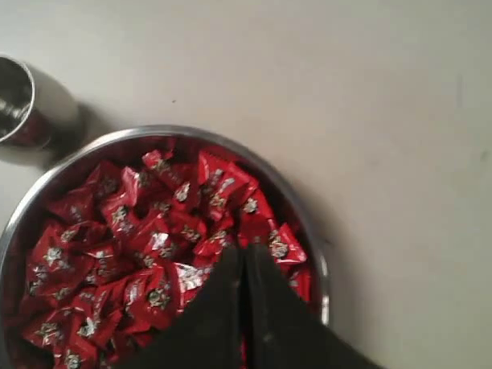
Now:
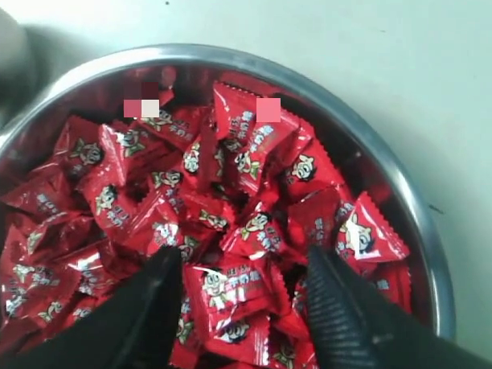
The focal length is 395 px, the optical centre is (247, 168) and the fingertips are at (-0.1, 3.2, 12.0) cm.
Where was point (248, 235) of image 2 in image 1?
[214, 240]
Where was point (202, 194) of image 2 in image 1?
[186, 215]
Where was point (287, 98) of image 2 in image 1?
[244, 164]
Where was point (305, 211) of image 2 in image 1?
[249, 231]
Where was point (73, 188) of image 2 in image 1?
[95, 206]
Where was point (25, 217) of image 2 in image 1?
[57, 223]
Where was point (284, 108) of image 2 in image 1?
[242, 170]
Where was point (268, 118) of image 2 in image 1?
[231, 174]
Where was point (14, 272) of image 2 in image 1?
[44, 258]
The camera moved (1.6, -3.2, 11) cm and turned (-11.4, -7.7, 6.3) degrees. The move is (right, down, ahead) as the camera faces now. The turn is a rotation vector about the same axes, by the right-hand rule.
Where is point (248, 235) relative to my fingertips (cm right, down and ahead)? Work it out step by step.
In image 1: (214, 240)
Lens distortion: small
Without the rotation = (214, 240) rotated by (11.4, 7.7, -6.3) degrees = (271, 161)
Parallax in y = 161 - 235 = -74 px
Pixels from centre = 161 - 168 = -7 px
Depth = (focal length · move down - pixels from centre · move ahead) / parallax = (395 · (-3.2) - (-7) · 11) / (-74) = (-1264 - (-77)) / (-74) = -1187 / (-74) = 16.0 cm
Right of the camera = (x - centre x) · depth / focal length = (248 - 247) · 16.0 / 395 = 0.0 cm
Down from the camera = (y - centre y) · depth / focal length = (235 - 168) · 16.0 / 395 = 2.7 cm
Offset = (right, down, depth) - fingertips = (0.0, 2.7, 16.0) - (-0.1, 3.2, 12.0) = (0.1, -0.5, 4.0) cm
Between the fingers? no
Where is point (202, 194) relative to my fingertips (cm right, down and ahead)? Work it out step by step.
In image 1: (186, 215)
Lens distortion: small
Without the rotation = (186, 215) rotated by (11.4, 7.7, -6.3) degrees = (241, 139)
Parallax in y = 139 - 194 = -55 px
Pixels from centre = 139 - 168 = -29 px
Depth = (focal length · move down - pixels from centre · move ahead) / parallax = (395 · (-3.2) - (-29) · 11) / (-55) = (-1264 - (-319)) / (-55) = -945 / (-55) = 17.2 cm
Right of the camera = (x - centre x) · depth / focal length = (202 - 247) · 17.2 / 395 = -2.0 cm
Down from the camera = (y - centre y) · depth / focal length = (194 - 168) · 17.2 / 395 = 1.1 cm
Offset = (right, down, depth) - fingertips = (-2.0, 1.1, 17.2) - (-0.1, 3.2, 12.0) = (-1.9, -2.1, 5.2) cm
Between the fingers? no
